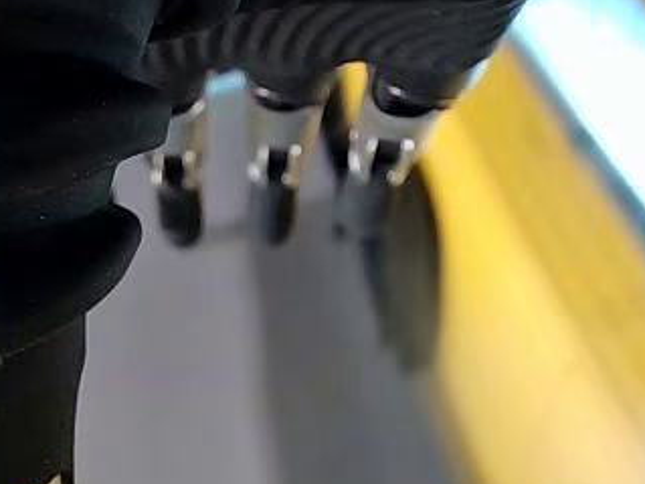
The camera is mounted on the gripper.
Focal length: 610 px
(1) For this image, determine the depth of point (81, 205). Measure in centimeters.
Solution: 6.7cm.
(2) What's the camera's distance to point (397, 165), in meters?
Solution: 0.179m.
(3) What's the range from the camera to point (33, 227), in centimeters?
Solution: 6.1cm.
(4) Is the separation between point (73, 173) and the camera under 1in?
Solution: No.
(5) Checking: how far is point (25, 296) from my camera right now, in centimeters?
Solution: 5.8cm.
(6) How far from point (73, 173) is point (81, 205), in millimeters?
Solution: 8mm.
